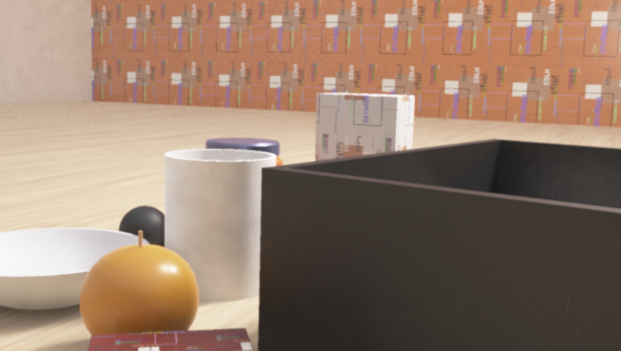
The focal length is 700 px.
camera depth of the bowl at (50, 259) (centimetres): 61.0
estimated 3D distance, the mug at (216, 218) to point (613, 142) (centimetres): 213.7
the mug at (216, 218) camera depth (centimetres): 54.6
